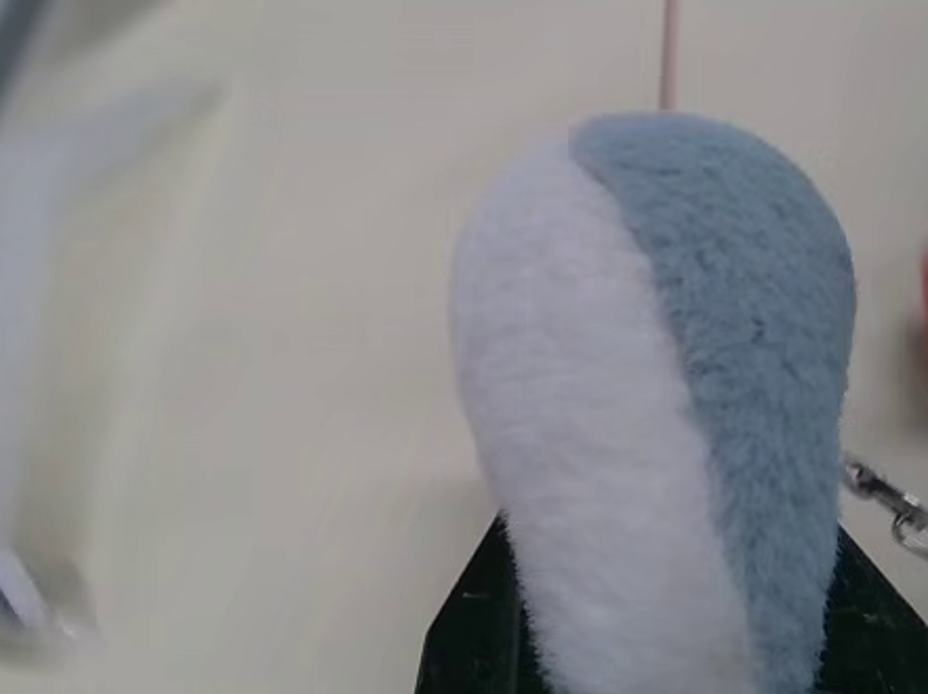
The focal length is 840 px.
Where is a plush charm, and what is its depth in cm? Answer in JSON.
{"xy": [655, 278], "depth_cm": 6.4}
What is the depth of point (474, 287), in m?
0.071
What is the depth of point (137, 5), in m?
0.396
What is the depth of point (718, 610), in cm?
5.8
